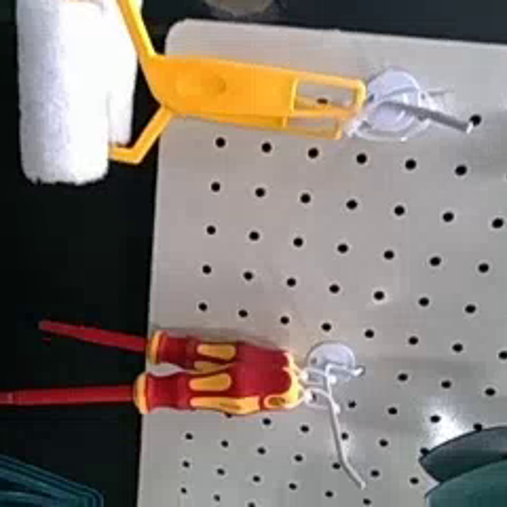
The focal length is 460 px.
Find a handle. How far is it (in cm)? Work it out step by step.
Pixel: (239, 389)
Opposite edges: (136, 389), (301, 389)
Span in pixels = 301 - 136 = 165 px
True span ≈ 10.0 cm
Depth = focal length * true span / span in pixels = 460 * 10.0 / 165 = 27.9 cm
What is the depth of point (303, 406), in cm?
34.0
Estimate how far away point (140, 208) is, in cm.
34.5
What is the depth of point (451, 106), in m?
0.263
